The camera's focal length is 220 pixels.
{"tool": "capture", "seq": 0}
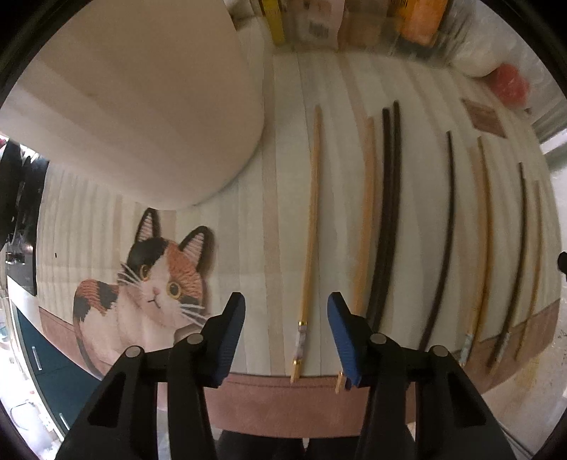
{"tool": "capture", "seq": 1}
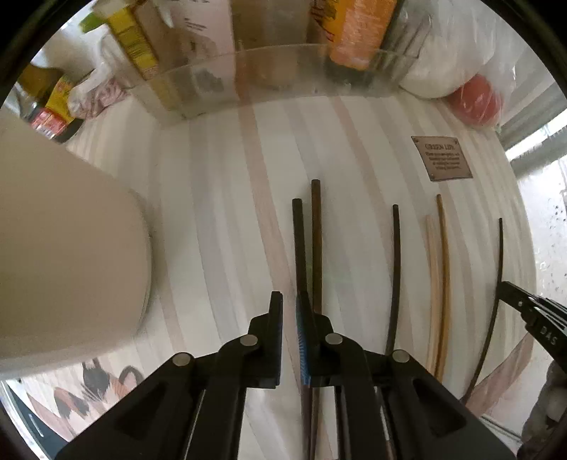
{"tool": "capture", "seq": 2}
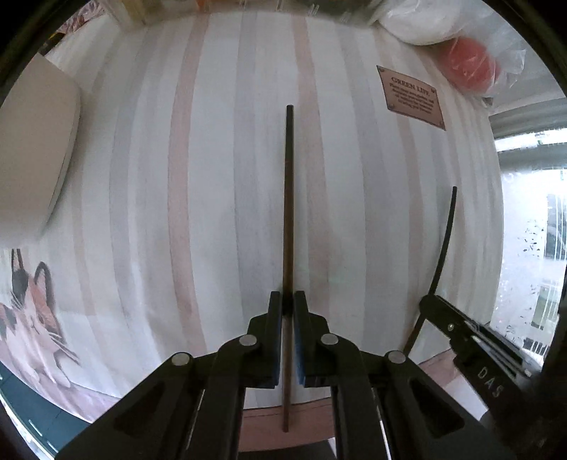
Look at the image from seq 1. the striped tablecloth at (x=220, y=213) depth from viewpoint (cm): 15.7
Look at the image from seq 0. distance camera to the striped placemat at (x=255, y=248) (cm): 15.9
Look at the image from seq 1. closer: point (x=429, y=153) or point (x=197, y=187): point (x=197, y=187)
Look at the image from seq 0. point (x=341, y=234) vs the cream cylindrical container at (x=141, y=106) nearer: cream cylindrical container at (x=141, y=106)
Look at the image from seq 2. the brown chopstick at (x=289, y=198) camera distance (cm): 11.7
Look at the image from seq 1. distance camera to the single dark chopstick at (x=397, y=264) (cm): 16.4
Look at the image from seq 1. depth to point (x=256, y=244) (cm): 15.6
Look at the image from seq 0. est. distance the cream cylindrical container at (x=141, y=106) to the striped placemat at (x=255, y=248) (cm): 12.0
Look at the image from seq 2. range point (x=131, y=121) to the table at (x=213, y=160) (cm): 6.5
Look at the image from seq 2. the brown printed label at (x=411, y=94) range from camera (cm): 12.8
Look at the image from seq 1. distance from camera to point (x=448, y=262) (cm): 16.7
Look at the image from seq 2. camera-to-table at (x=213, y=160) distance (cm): 10.7
